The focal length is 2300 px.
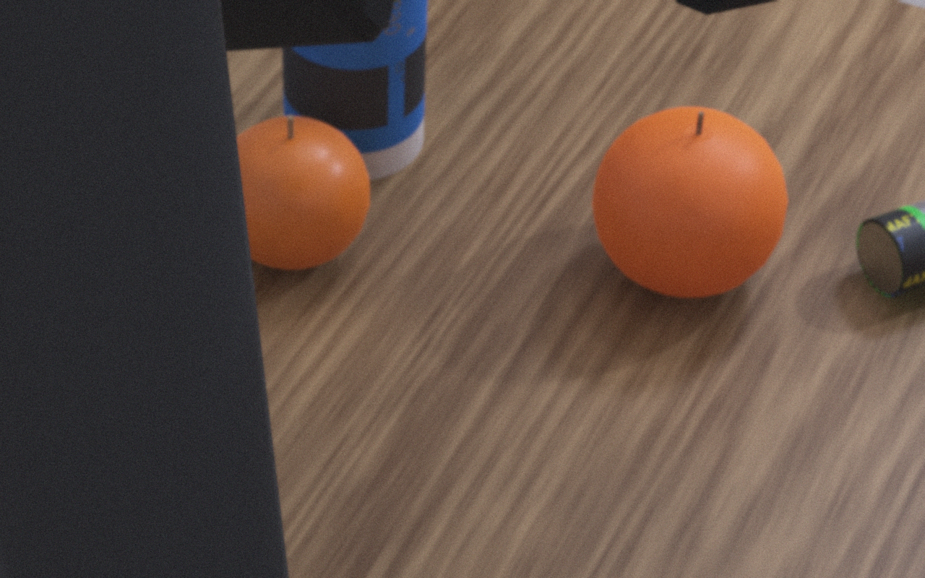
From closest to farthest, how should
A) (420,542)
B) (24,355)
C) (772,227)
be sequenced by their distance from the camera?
(24,355), (420,542), (772,227)

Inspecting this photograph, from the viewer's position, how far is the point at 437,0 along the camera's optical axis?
1.06 meters

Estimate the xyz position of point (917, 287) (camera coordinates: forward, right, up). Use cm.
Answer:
(91.8, 18.2, 0.1)

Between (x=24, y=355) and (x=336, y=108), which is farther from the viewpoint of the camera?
(x=336, y=108)

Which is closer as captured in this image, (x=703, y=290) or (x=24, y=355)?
(x=24, y=355)

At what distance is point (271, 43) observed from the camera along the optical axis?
678 millimetres

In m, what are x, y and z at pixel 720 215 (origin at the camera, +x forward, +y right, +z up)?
(0.876, 0.098, 0.028)

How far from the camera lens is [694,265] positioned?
0.88m

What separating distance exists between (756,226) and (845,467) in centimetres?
9.9

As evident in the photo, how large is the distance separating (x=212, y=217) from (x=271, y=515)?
0.260 ft

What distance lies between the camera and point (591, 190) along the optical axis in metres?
0.97

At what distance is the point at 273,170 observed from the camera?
890mm

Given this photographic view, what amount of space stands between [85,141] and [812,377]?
50.5 cm

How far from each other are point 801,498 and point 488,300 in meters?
0.15

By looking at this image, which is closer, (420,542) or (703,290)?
(420,542)

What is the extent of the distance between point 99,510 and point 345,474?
0.37 m

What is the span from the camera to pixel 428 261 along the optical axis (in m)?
0.94

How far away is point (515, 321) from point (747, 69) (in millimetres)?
198

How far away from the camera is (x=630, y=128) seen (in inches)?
35.68

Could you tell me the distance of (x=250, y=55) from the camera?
1.03 meters

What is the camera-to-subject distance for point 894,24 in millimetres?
1063

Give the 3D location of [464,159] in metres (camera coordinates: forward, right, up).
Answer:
(0.982, 0.001, 0.055)

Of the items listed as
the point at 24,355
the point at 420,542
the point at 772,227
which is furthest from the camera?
the point at 772,227
